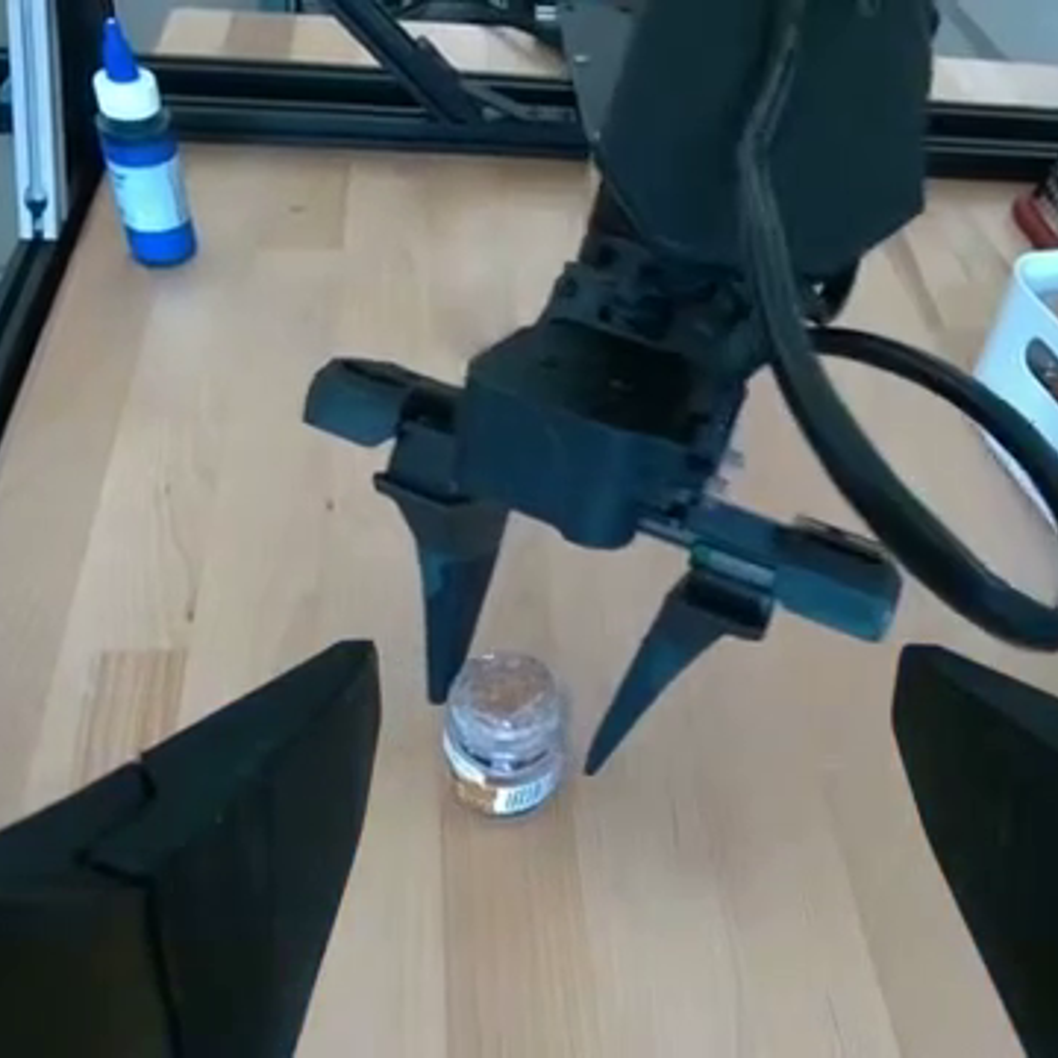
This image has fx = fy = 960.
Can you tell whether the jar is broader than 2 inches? No
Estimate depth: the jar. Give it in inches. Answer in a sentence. By my estimate, the jar is 11.6 inches from the camera.
